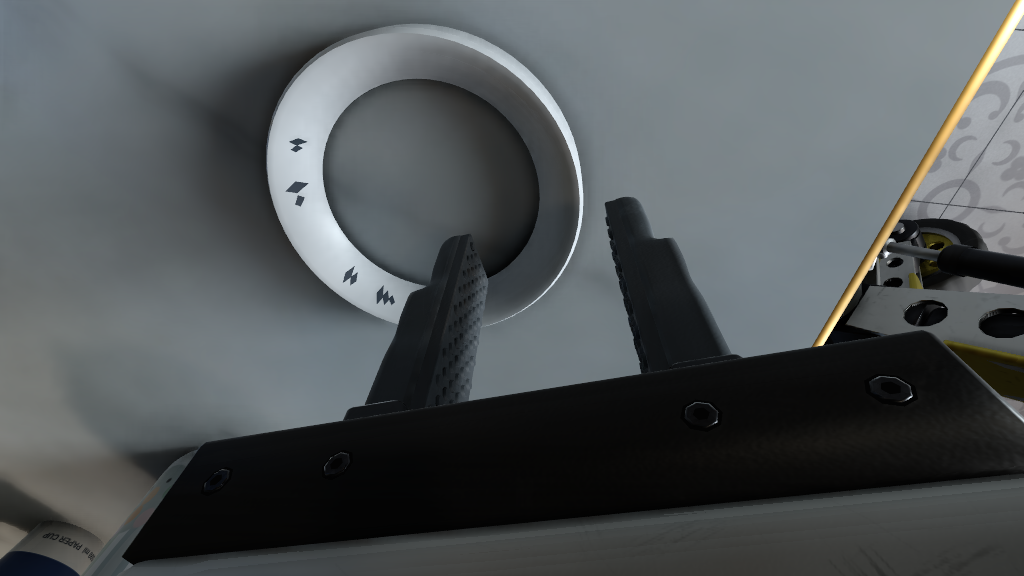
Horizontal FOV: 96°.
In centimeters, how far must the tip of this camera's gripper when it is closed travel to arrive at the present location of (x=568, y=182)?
4.2

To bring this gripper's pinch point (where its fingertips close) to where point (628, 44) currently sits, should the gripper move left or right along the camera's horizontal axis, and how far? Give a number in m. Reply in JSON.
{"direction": "right", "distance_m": 0.032}

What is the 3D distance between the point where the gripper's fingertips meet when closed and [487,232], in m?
0.07

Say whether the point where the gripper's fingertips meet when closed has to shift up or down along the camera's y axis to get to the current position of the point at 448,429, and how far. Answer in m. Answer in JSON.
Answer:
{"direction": "down", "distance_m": 0.035}

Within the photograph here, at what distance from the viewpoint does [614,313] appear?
0.770ft

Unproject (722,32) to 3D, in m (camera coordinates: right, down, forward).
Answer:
(0.075, -0.091, 0.164)

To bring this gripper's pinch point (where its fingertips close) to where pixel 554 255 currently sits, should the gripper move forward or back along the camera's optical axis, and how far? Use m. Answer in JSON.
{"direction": "forward", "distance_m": 0.050}

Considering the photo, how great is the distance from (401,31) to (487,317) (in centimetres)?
12.3

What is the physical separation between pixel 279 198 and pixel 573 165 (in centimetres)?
12.4

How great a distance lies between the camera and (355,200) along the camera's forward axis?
8.33 inches

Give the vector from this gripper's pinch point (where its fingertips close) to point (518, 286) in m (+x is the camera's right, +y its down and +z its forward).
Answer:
(-0.007, 0.014, 0.064)

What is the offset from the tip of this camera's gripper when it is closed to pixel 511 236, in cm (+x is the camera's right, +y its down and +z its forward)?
(-1.0, -1.0, 6.4)

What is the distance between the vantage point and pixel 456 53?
0.16 m

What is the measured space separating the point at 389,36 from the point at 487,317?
12.3 centimetres

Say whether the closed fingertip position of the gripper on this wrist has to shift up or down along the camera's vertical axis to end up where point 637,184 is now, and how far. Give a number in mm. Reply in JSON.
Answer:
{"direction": "up", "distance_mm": 30}

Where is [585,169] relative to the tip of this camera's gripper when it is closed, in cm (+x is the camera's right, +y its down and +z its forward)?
(2.1, -3.6, 4.3)

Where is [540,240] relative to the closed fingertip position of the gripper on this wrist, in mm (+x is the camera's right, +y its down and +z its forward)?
(3, -7, 54)

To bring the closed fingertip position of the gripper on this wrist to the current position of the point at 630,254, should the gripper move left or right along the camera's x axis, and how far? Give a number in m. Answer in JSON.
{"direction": "right", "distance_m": 0.019}

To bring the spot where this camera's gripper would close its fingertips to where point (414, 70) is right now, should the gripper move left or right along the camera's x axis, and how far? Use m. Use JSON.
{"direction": "left", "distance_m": 0.046}

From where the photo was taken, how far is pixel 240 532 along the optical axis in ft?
0.20
